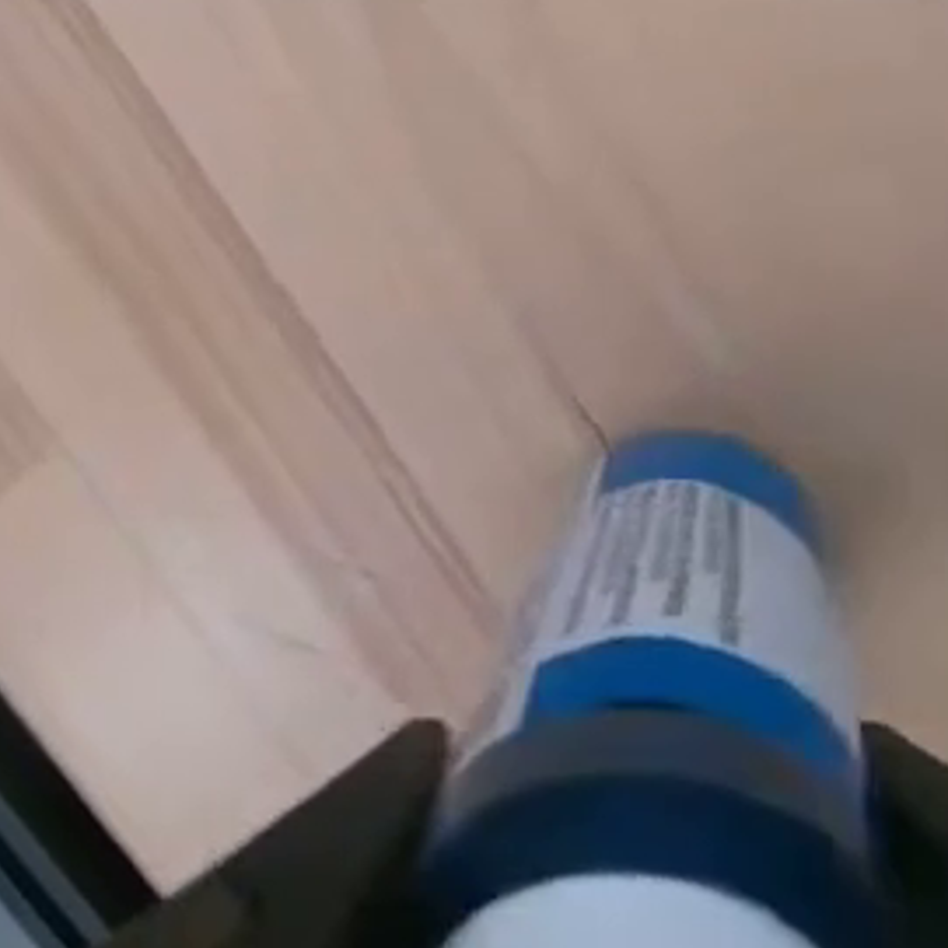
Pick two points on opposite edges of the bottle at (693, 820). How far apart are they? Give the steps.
Actual size ≈ 2.5 cm
Endpoints: (435, 820), (865, 820)
Size in pixels = 865 − 435 = 430 px
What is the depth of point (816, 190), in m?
0.122
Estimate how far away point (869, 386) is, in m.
0.128
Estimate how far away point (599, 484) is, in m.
0.127
